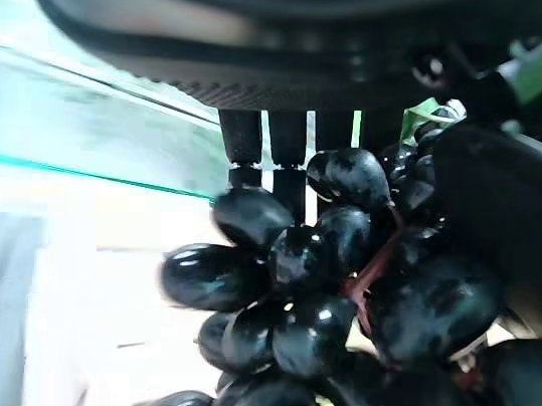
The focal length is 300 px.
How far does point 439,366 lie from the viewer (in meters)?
0.058

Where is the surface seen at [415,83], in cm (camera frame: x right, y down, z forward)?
(3.0, -2.4, 6.0)

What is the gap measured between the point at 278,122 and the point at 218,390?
9.3 centimetres

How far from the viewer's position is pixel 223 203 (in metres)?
0.092

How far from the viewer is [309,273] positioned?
2.94 inches

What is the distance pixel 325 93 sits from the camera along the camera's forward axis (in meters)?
0.069

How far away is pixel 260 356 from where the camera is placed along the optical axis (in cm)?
7.5

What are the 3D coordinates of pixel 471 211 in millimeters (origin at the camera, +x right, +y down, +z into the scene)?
(43, 2, 61)

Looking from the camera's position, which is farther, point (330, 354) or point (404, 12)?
point (330, 354)

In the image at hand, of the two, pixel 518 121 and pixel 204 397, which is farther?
pixel 204 397

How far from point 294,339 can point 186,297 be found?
0.029m

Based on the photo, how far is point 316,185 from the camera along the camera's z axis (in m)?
0.106

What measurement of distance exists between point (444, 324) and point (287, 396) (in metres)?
0.038

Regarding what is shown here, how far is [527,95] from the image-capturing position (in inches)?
2.08

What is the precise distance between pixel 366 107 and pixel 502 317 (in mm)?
60

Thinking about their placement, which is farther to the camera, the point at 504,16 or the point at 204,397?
the point at 204,397

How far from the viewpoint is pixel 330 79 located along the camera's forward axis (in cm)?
6.1
